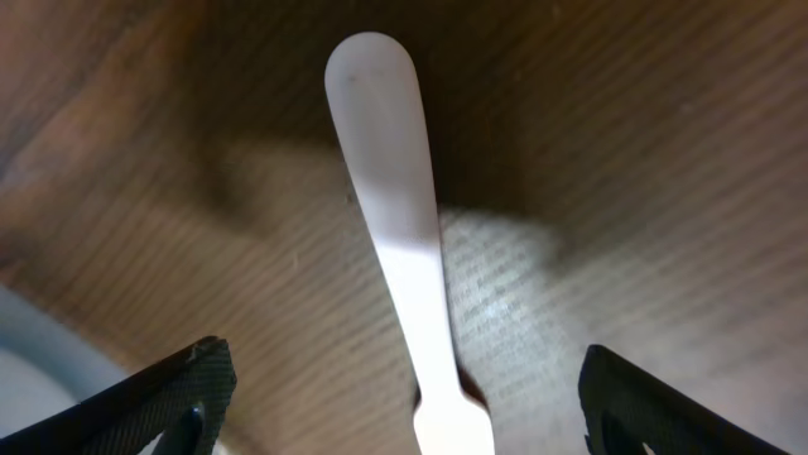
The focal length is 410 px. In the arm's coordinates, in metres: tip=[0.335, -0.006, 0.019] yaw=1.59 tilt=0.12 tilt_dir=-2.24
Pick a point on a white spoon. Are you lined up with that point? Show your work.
White spoon: pixel (371, 81)
Where the gripper would land: (409, 314)
Gap right in the image ~ -0.009 m
Gap up in the image ~ 0.064 m
Image right, in the arm's axes = (cos(yaw), sin(yaw)) = (cos(1.59), sin(1.59)) = (-0.019, 1.000)
Image up, in the arm's axes = (-sin(yaw), cos(yaw)) = (-1.000, -0.019)
Move = gap right * image right + gap up * image up = -0.009 * (-0.019, 1.000) + 0.064 * (-1.000, -0.019) = (-0.064, -0.010) m
Target = tip + move = (0.335, -0.006) + (-0.064, -0.010) = (0.271, -0.016) m
Distance to move = sqrt((-0.064)**2 + (-0.010)**2) = 0.065 m
Lined up (within 0.02 m)? 0.065 >= 0.02, so no
